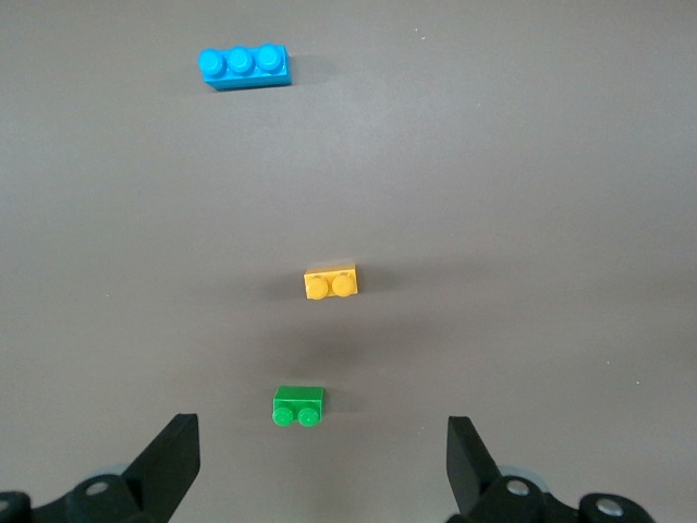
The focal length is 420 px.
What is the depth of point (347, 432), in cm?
59.4
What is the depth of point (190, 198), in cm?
53.0
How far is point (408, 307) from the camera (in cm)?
55.7
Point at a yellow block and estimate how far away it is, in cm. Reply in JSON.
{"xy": [325, 282], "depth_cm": 51.1}
